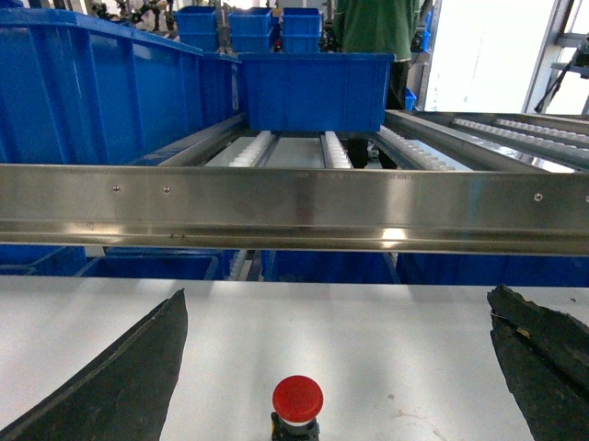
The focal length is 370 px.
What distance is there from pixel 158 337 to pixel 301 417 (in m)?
0.218

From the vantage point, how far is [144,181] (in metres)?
0.406

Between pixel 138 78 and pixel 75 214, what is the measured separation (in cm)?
21.5

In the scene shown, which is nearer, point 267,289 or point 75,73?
point 75,73

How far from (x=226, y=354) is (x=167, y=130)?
0.407 metres

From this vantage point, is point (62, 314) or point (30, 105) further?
point (62, 314)

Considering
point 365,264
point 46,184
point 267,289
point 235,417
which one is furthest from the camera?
point 365,264

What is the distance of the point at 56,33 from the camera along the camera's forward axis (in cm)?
36.5

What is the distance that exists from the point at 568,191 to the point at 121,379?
1.530 ft

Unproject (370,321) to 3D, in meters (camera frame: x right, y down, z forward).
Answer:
(0.083, 0.113, 0.453)

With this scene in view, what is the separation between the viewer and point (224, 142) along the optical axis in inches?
29.37

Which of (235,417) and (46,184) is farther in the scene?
(46,184)

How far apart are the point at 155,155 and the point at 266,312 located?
0.241m

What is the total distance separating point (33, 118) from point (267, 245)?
0.288 meters

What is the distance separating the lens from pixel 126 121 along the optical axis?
0.487 m

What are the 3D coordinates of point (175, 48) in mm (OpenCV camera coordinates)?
(-213, -304, 622)

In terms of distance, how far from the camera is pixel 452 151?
0.720 meters

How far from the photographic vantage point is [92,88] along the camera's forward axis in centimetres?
40.6

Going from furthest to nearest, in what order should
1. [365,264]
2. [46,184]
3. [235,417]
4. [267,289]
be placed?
[365,264] > [267,289] > [46,184] > [235,417]

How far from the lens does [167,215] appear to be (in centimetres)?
42.2

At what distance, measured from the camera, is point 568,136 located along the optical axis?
94.5 cm

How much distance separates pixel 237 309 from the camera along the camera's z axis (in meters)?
0.468

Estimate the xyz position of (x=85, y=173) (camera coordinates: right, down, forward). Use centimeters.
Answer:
(-23.6, -6.0, 40.3)
